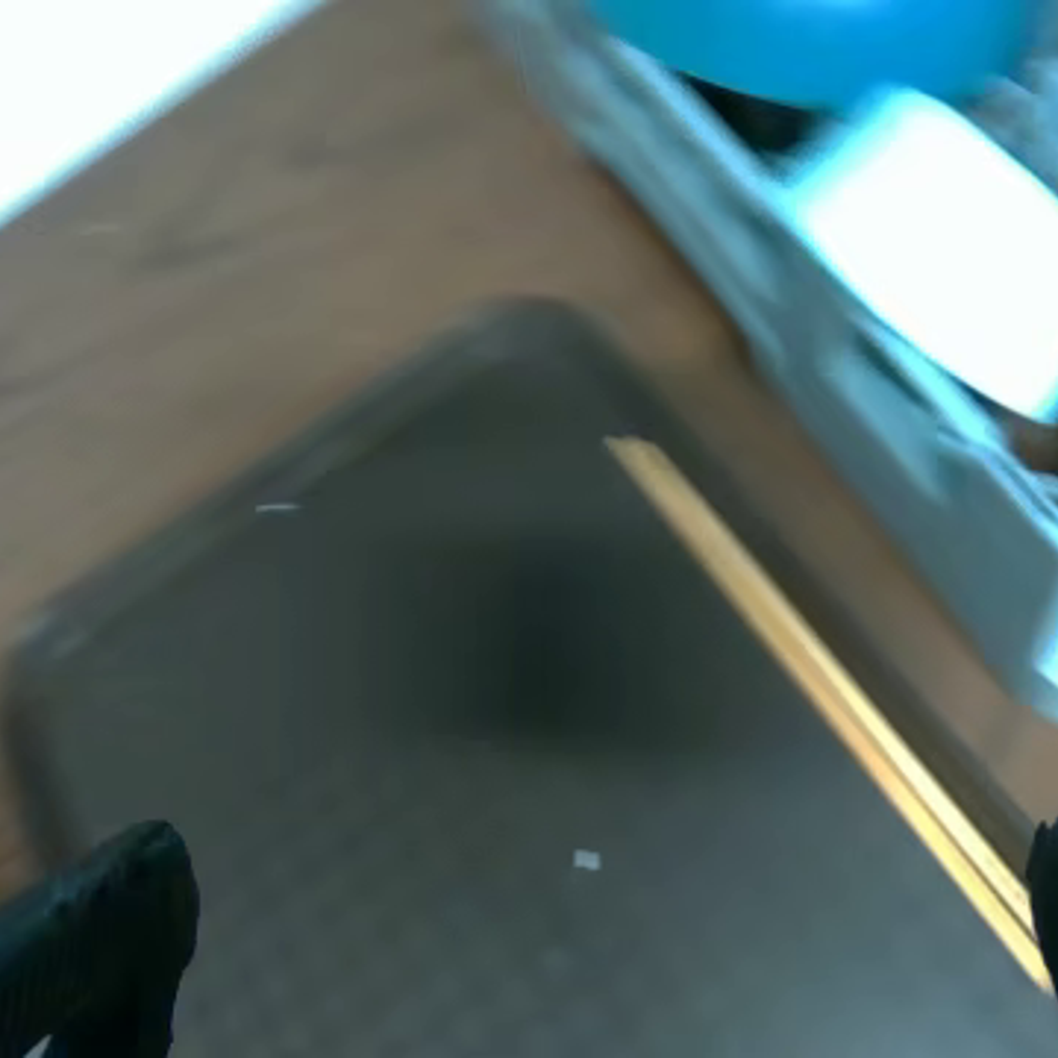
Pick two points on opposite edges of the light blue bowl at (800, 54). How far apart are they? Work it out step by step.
Physical size: about 13.8 cm
Edge pixels: (650, 54), (1018, 54)
Size in pixels = 1018 - 650 = 368 px
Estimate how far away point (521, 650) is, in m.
0.36
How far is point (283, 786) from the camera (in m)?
0.36
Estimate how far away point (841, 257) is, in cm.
27.3
